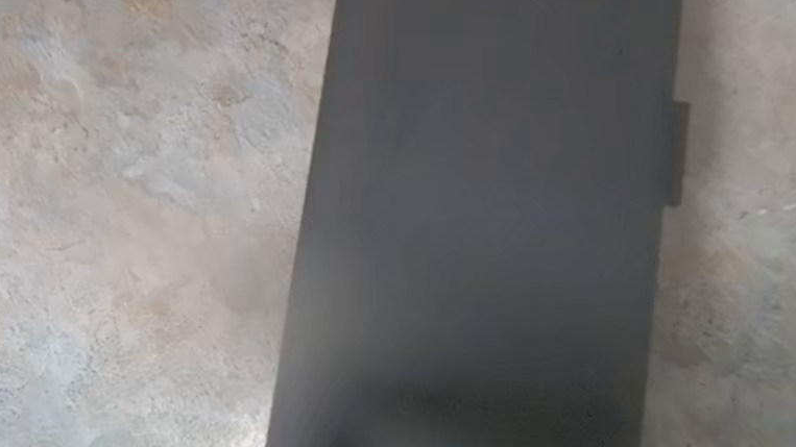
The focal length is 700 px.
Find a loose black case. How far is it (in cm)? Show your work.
Position in the image: (502, 129)
Opposite edges: (313, 148), (676, 193)
Span in the image = √((676 − 313)² + (193 − 148)²) = 366 px
Real span ≈ 7.6 cm
Distance = focal length × real span ÷ span in the image = 700 × 7.6 ÷ 366 = 14.5 cm
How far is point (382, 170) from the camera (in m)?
0.15
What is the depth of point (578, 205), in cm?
13.6
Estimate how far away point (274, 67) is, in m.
0.18
